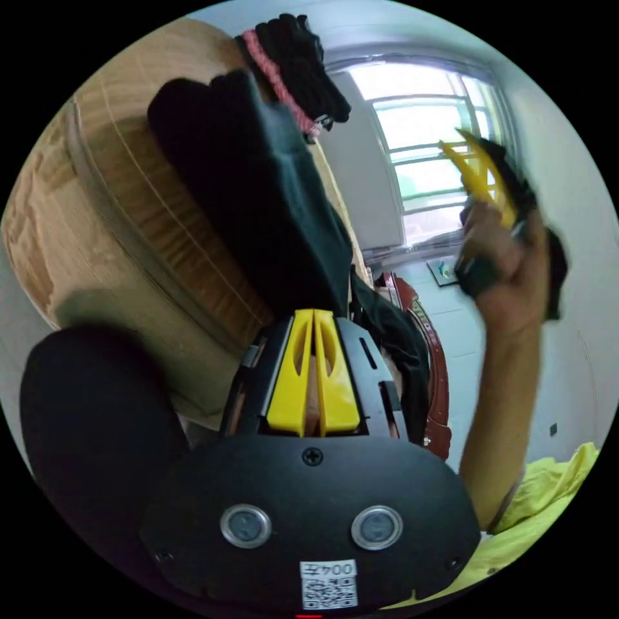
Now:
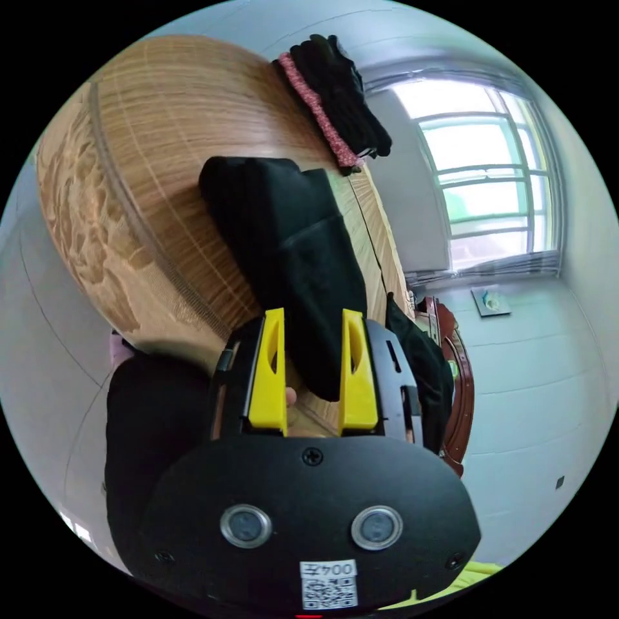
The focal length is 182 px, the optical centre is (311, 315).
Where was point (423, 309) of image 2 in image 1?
[383, 284]
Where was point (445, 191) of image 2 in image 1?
[397, 168]
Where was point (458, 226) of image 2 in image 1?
[410, 202]
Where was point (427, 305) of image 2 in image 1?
[386, 280]
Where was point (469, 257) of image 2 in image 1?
[420, 233]
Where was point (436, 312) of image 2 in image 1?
[395, 285]
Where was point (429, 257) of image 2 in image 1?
[383, 234]
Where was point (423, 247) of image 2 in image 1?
[377, 224]
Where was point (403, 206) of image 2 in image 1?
[355, 184]
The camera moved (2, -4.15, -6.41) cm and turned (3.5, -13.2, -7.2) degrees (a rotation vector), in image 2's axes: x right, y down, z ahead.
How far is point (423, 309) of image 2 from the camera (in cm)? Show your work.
Match in image 1: (383, 284)
Lens distortion: too large to triangulate
Depth ≈ 187.2 cm
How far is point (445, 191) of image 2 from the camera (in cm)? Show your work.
Match in image 1: (397, 168)
Lens distortion: too large to triangulate
Depth ≈ 140.9 cm
